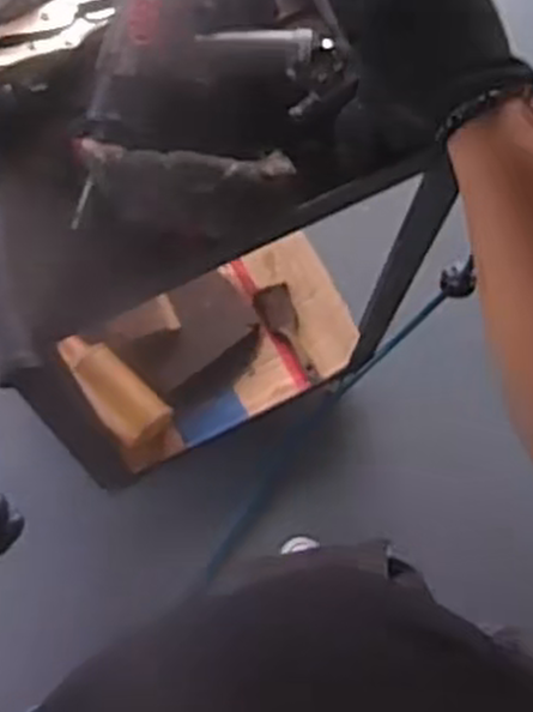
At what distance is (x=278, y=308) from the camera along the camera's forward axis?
1.536 metres

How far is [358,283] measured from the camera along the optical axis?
4.874 ft

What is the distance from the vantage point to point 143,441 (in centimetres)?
142.3

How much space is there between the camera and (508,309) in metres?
0.482

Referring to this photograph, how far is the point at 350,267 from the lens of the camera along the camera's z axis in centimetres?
148.6

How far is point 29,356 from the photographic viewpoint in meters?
0.702

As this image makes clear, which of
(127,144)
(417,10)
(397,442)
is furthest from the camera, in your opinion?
(397,442)

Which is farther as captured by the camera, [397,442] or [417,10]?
[397,442]

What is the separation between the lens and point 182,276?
721mm

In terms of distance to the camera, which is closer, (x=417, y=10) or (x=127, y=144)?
(x=417, y=10)

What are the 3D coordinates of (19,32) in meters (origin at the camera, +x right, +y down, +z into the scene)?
(-0.216, -0.283, 0.802)

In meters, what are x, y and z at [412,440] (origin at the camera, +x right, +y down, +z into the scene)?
(0.233, 0.132, 1.541)

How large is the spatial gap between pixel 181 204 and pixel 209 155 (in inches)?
2.34

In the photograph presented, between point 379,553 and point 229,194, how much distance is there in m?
0.300

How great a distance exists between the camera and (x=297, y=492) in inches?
61.05

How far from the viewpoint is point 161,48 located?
30.34 inches

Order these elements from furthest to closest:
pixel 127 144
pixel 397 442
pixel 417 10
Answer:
pixel 397 442 → pixel 127 144 → pixel 417 10

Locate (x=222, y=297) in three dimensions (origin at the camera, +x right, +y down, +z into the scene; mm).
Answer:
(-69, -92, 1470)

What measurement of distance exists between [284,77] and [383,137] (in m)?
0.100

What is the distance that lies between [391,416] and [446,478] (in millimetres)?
129

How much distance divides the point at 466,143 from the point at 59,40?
459 mm

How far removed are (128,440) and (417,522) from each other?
0.481m

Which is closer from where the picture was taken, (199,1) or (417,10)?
(417,10)
